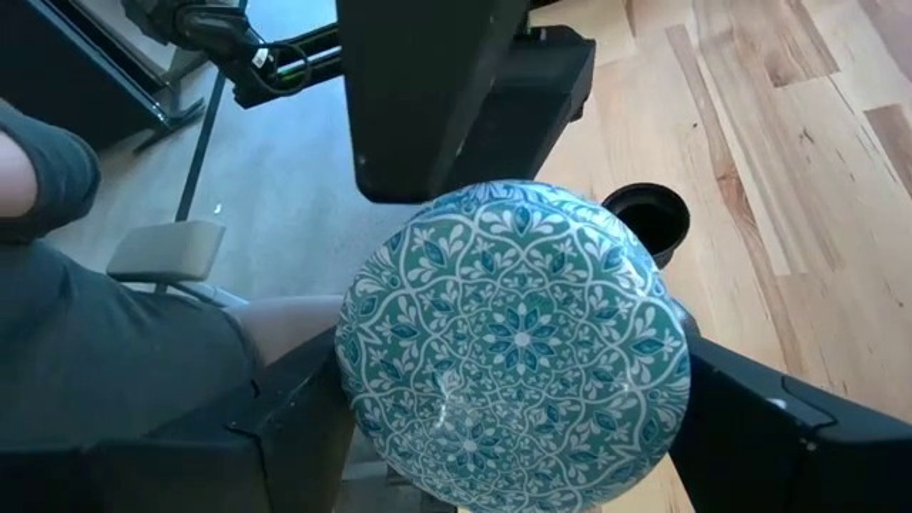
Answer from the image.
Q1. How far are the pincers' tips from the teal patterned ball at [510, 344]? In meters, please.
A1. 0.030

